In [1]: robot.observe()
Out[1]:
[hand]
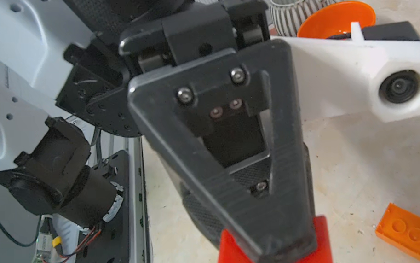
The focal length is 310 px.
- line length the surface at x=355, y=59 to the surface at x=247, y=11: 0.054 m
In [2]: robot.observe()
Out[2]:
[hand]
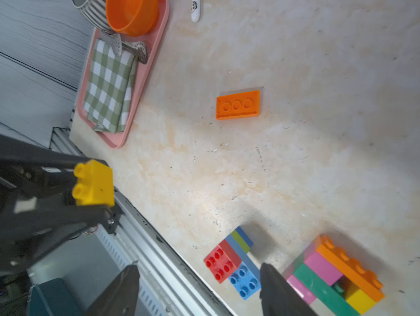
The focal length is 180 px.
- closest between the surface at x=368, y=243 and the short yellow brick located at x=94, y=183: the short yellow brick located at x=94, y=183
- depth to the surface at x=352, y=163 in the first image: 0.323 m
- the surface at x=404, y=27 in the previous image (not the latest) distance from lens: 0.134 m
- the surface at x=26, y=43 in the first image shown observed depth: 0.230 m
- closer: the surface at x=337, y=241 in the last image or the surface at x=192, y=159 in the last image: the surface at x=337, y=241 in the last image
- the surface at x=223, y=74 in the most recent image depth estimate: 0.289 m
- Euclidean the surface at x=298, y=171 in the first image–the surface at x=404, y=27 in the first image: 0.102 m
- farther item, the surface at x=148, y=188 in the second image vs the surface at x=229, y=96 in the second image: the surface at x=148, y=188 in the second image
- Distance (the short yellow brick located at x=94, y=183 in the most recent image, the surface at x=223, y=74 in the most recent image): 0.244 m
